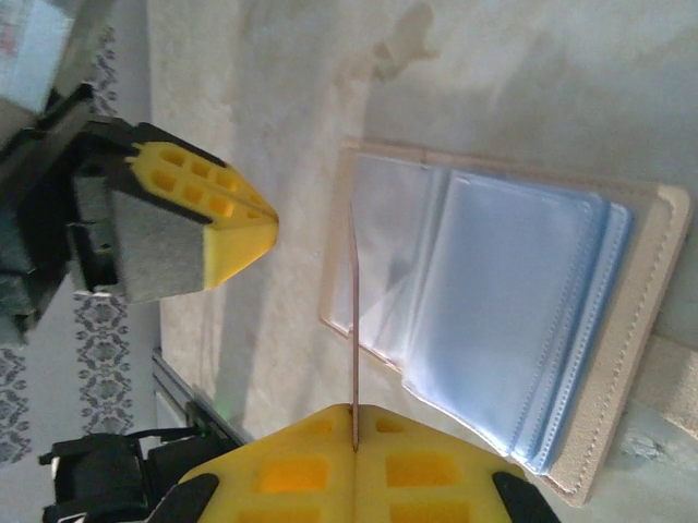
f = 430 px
> So how far away from us is the point at (646, 241) in this picture, in inches? Just the number.
4.8
> Going by depth from the camera, is the point at (91, 280) the nearer one relative to the point at (653, 293)? Yes or no?
no
> Depth of the point at (610, 313) from the viewer, in inches? Just the number.
5.0
> From where this photo was taken, how far away is the point at (532, 51), in inches? Just the number.
5.8
> Distance of the point at (63, 248) from the lens, in inches? Just the number.
6.3
> The point at (189, 315) — depth, in inches? Just the number.
20.0
> how far between the point at (189, 315) and the point at (646, 241)
I need it in inches. Just the number.
18.8
